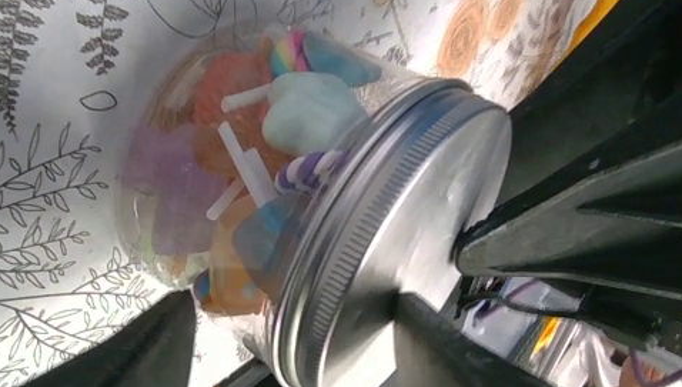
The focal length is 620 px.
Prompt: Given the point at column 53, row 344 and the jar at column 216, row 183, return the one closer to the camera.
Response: The jar at column 216, row 183

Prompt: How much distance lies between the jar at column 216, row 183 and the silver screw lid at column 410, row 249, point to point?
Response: About 4.3 cm

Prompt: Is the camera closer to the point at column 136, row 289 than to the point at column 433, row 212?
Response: No

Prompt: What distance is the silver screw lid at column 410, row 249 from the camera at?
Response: About 13.1 cm

